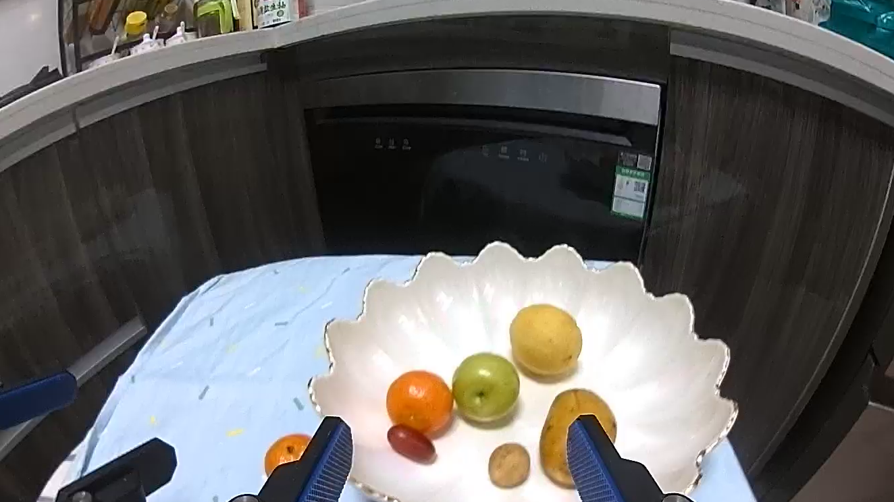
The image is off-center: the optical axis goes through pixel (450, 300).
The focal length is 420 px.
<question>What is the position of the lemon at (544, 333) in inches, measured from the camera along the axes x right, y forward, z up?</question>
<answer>(2.5, 11.8, -0.6)</answer>
